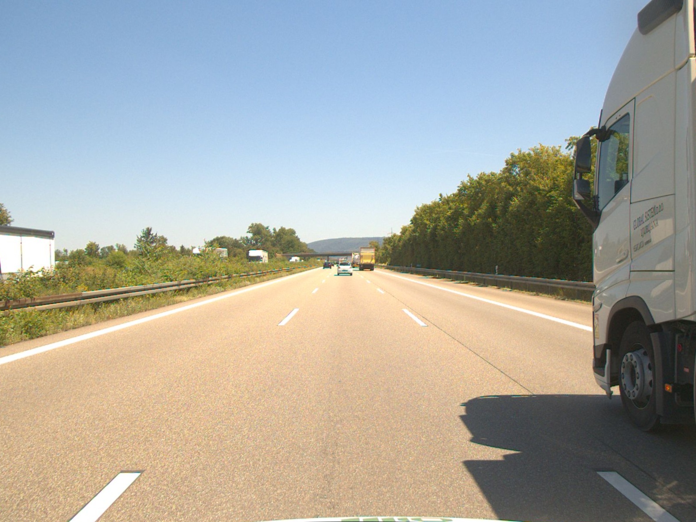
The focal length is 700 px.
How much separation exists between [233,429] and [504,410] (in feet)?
9.16

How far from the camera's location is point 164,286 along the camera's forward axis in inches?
1023

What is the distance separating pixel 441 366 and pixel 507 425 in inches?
149

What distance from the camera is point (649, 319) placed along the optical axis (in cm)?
631

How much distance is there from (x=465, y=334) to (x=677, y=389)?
352 inches

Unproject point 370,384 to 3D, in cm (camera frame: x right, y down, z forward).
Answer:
(28, 149, 888)

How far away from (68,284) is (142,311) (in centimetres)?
223

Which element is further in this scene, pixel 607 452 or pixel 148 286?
pixel 148 286

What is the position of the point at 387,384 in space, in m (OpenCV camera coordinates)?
(0.49, 1.47, 8.75)

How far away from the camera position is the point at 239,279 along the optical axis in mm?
41359

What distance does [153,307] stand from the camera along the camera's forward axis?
22.3 metres

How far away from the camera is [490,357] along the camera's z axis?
11.3 m

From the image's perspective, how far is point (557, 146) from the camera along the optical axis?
4458cm

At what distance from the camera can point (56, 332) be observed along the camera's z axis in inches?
581

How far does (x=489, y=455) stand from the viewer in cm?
556

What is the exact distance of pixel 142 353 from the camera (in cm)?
1162

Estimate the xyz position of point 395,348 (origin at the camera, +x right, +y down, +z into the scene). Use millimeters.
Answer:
(844, 1477, 12482)

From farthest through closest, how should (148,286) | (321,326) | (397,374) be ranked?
(148,286) > (321,326) > (397,374)

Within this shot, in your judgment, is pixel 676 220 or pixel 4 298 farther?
pixel 4 298

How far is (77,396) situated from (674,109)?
268 inches

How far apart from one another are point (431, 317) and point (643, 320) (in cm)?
1305

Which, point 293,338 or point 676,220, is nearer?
point 676,220

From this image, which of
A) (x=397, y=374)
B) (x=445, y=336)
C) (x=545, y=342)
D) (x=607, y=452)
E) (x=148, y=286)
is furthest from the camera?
(x=148, y=286)
